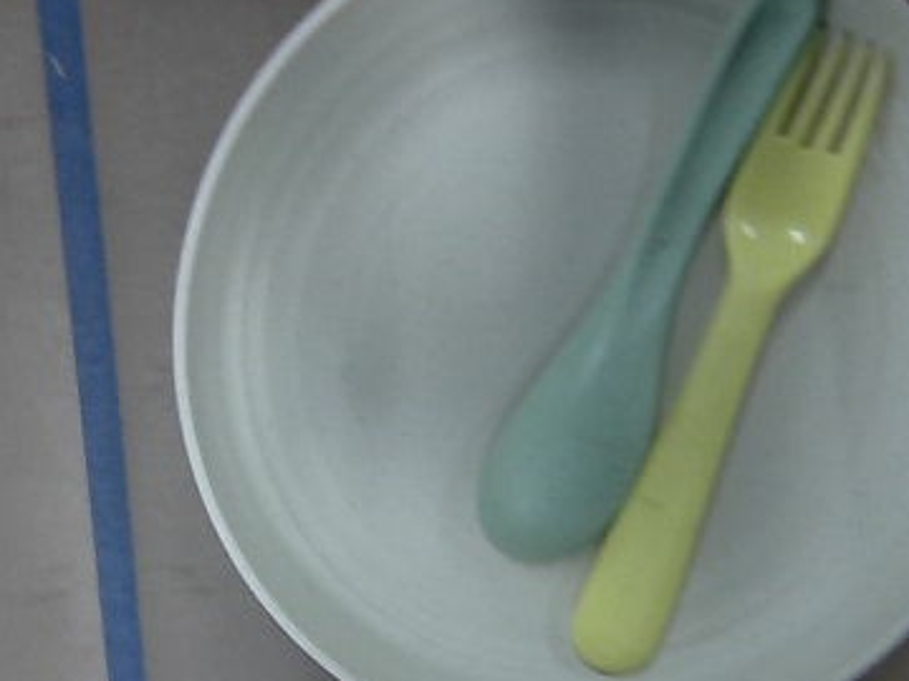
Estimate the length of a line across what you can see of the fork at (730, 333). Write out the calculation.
Real size ≈ 16.4 cm
Edges: (590, 664), (855, 42)
Size in pixels = √((855 − 590)² + (664 − 42)²) = 676 px
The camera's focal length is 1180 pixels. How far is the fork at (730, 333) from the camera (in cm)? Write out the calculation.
Distance from the camera = focal length × real size ÷ size in pixels = 1180 × 16.4 ÷ 676 = 28.6 cm
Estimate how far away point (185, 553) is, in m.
0.318
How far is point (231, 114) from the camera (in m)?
0.284
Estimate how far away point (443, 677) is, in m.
0.325
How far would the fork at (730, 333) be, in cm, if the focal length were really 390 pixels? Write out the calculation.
Distance from the camera = focal length × real size ÷ size in pixels = 390 × 16.4 ÷ 676 = 9.5 cm
